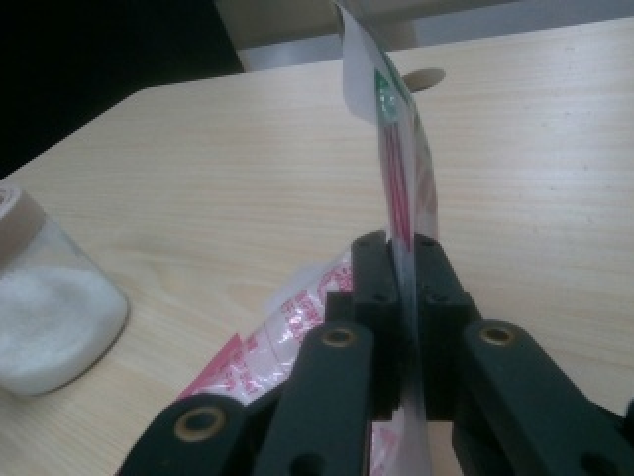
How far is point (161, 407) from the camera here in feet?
0.697

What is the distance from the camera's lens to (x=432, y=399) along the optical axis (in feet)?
0.248

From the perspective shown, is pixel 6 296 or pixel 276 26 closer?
pixel 6 296

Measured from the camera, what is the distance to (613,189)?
0.210 metres

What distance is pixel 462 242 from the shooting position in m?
0.220

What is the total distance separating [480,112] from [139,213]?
291 millimetres

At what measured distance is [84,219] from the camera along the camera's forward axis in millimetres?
413

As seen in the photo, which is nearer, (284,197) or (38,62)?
(284,197)

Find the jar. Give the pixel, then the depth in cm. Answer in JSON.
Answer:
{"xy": [12, 298], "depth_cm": 21.8}

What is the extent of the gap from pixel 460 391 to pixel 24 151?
1327mm

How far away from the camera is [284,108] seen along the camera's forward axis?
0.444 metres

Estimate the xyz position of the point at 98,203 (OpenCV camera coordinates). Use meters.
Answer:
(-0.210, -0.033, 0.430)

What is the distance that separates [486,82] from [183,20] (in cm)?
121.5

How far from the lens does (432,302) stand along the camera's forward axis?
0.077m

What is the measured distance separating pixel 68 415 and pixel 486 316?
216 mm

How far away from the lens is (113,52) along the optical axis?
1.214 meters

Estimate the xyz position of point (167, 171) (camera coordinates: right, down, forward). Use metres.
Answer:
(-0.144, -0.064, 0.429)

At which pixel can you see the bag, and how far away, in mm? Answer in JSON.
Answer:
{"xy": [399, 149], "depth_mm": 97}

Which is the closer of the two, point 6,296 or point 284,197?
point 6,296
